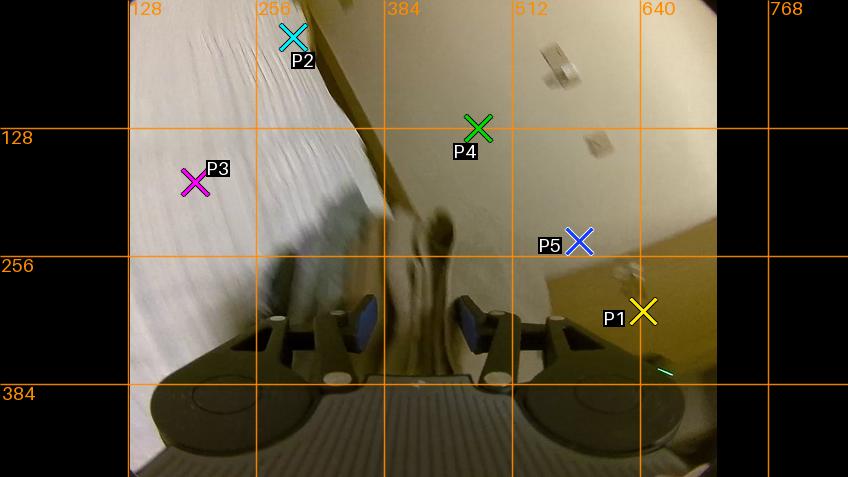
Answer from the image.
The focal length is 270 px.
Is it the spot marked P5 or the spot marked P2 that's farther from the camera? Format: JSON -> {"result": "spot marked P5"}
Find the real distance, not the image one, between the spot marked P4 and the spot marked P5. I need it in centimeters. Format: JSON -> {"result_cm": 67.4}
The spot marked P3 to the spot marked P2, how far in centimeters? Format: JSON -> {"result_cm": 38.6}
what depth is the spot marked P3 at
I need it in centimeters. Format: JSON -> {"result_cm": 24.6}
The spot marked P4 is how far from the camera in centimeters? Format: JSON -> {"result_cm": 113.2}
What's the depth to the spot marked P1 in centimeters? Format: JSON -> {"result_cm": 82.5}
